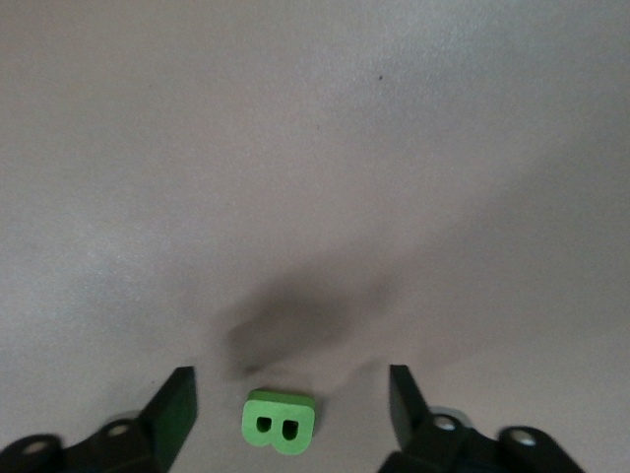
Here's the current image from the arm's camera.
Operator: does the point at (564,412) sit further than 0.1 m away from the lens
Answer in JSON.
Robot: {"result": true}
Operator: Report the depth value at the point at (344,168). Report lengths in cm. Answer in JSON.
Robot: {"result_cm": 15.5}
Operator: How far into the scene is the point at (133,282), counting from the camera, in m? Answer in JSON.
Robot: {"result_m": 0.163}
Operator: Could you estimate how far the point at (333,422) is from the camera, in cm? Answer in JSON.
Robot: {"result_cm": 17.3}
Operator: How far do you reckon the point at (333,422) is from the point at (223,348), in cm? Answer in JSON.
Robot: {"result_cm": 6.0}
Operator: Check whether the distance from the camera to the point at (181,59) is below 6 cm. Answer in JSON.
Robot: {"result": false}
